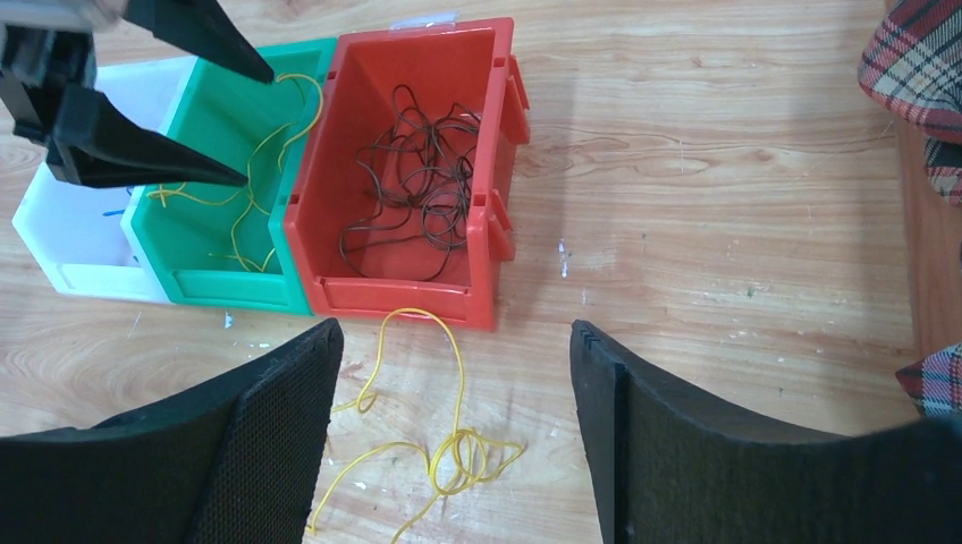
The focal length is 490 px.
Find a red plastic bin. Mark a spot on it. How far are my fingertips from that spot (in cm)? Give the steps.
Where the fingertips would meet: at (456, 333), depth ≈ 14.9 cm
Red plastic bin: at (455, 65), depth ≈ 31.7 cm
Forward = object depth − fingertip depth = 31.7 − 14.9 = 16.8 cm
Right of the fingertips ≈ -0.8 cm
Down from the fingertips ≈ -15.2 cm
Straight-line distance = √(forward² + right² + down²) = √(16.8² + (-0.8)² + (-15.2)²) = 22.7 cm
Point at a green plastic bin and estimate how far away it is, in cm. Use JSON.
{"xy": [231, 110], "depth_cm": 37.6}
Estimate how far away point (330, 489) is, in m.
0.30
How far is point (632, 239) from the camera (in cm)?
30.1
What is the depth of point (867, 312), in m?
0.25
